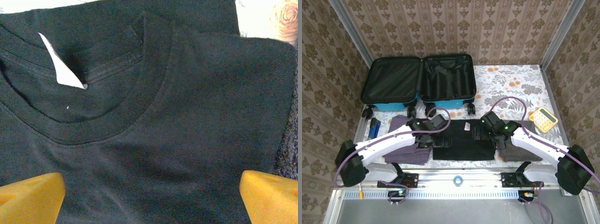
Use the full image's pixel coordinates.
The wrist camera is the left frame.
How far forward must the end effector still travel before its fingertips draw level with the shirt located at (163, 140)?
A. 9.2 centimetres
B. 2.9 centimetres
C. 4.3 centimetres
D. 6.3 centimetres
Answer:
D. 6.3 centimetres
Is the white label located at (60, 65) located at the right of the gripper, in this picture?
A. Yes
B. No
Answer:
B. No
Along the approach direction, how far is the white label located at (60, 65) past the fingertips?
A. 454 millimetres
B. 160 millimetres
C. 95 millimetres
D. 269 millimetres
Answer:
C. 95 millimetres
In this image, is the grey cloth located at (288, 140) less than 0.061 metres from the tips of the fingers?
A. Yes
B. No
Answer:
B. No
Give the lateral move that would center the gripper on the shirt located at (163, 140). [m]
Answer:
Right: 0.010 metres.
